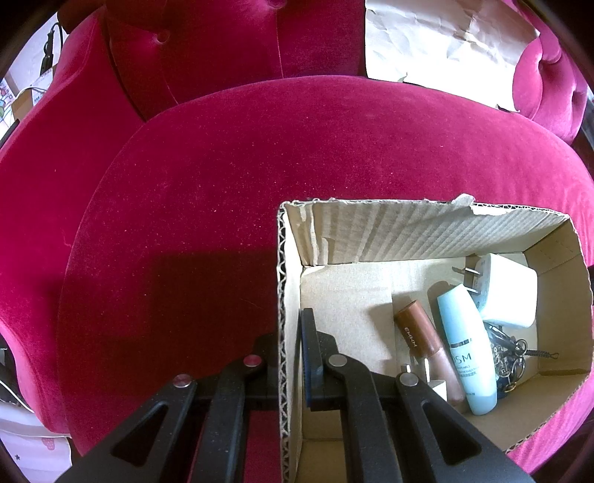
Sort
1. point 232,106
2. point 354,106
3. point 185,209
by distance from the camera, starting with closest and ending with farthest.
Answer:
1. point 185,209
2. point 354,106
3. point 232,106

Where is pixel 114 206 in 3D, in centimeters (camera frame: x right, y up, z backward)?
(-20.2, 5.7, -19.6)

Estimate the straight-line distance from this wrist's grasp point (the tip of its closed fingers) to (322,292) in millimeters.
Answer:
23

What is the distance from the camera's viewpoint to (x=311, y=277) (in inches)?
5.46

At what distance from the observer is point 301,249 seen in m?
0.118

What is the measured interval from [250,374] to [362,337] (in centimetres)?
7.5

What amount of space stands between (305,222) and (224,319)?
84 mm

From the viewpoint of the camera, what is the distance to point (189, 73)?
24.9 centimetres

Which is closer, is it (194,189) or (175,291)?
(175,291)

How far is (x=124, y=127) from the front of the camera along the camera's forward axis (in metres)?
0.271

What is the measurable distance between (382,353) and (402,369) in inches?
0.66

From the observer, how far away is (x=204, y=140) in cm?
21.1

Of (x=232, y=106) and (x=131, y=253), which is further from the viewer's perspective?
(x=232, y=106)

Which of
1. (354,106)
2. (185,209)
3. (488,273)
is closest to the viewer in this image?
(488,273)

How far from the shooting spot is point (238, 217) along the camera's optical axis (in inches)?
6.51

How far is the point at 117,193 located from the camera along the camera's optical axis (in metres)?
0.203

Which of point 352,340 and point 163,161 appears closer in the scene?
point 352,340

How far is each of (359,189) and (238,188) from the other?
0.096 meters

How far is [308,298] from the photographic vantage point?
135 mm

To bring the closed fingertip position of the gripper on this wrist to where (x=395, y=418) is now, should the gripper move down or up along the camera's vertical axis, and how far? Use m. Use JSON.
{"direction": "down", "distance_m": 0.021}

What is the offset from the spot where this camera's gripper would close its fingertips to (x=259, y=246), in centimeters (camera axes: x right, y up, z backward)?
(-2.3, 4.1, -2.3)

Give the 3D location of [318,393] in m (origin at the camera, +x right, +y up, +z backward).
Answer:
(0.009, -0.047, -0.067)

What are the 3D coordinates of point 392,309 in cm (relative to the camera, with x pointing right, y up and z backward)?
(6.0, -3.2, -12.6)

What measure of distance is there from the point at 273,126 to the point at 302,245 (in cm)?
15.9

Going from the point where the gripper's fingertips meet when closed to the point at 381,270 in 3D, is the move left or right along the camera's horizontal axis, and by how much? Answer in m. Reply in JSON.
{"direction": "right", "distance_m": 0.055}

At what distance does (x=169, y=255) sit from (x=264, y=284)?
82mm

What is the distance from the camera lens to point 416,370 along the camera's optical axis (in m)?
0.107
